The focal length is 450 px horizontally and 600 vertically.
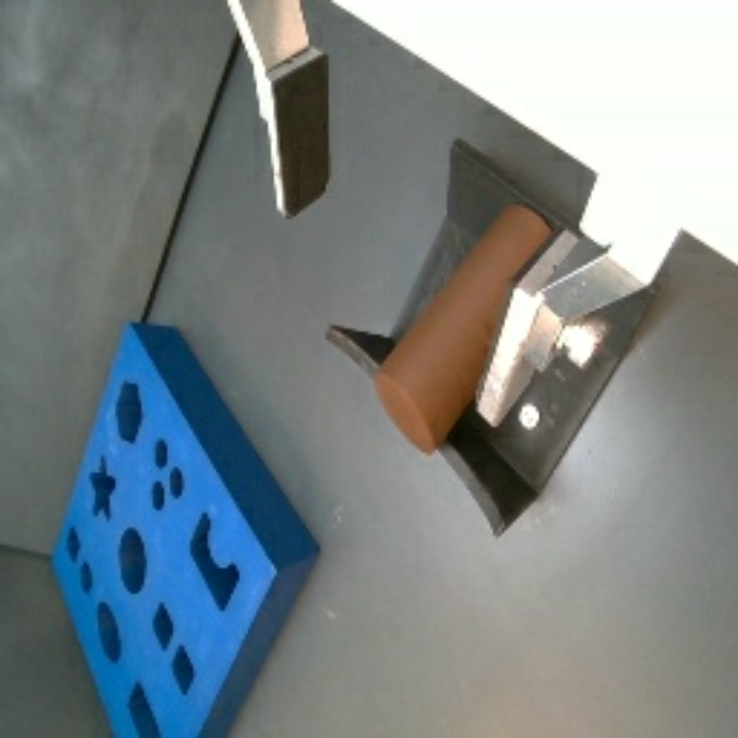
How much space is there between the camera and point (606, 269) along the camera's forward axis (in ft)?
0.32

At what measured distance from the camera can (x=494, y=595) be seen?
27.4cm

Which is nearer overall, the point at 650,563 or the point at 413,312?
the point at 650,563

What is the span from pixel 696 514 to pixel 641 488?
0.02 metres

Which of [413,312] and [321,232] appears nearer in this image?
[413,312]

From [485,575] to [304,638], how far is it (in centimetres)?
15.6

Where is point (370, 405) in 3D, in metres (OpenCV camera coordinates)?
(0.007, 0.018, 0.325)

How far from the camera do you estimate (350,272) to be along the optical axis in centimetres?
33.7

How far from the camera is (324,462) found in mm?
346

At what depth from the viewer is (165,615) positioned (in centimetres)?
38.6

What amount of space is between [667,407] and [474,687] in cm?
16.7

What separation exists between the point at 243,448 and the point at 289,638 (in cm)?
12.1

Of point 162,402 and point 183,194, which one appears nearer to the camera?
point 162,402

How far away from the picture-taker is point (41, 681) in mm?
463

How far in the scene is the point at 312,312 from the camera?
13.97 inches

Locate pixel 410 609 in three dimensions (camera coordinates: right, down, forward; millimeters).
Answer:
(34, 120, 304)

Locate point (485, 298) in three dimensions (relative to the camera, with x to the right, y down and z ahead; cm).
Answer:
(6.0, -2.6, 21.5)

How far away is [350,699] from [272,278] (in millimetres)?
253

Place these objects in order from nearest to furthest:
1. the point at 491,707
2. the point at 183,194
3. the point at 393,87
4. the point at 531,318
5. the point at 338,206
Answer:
the point at 531,318 < the point at 491,707 < the point at 393,87 < the point at 338,206 < the point at 183,194

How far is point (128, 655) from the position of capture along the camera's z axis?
0.39 m

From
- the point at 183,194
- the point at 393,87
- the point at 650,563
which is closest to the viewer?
the point at 650,563

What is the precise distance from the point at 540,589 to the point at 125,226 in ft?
1.40

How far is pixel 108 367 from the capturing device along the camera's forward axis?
1.572 ft
